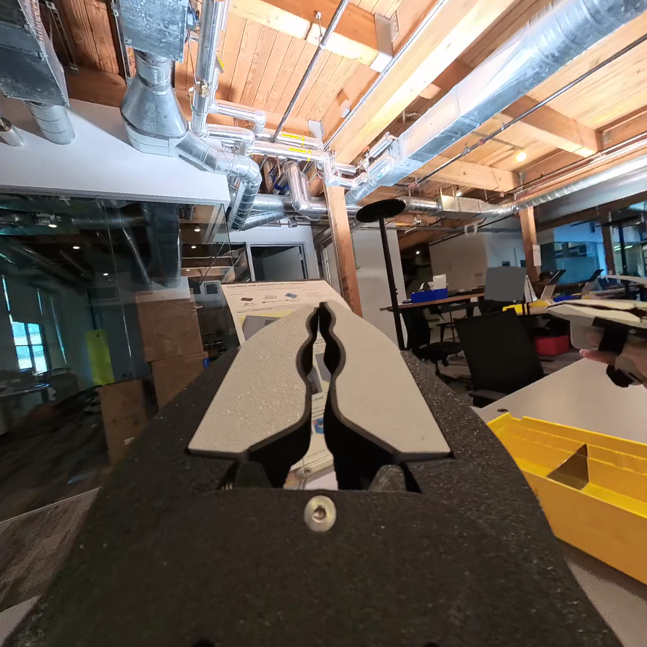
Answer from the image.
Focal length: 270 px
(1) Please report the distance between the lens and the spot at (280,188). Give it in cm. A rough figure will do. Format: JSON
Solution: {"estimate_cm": 384}
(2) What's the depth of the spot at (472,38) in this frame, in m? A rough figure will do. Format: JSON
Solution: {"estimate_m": 1.90}
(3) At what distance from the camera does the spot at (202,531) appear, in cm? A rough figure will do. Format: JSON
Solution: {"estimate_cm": 5}
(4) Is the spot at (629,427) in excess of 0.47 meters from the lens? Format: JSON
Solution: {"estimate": true}
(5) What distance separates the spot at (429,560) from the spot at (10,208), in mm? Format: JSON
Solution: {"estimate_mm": 4323}
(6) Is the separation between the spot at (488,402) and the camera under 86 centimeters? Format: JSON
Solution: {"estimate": false}
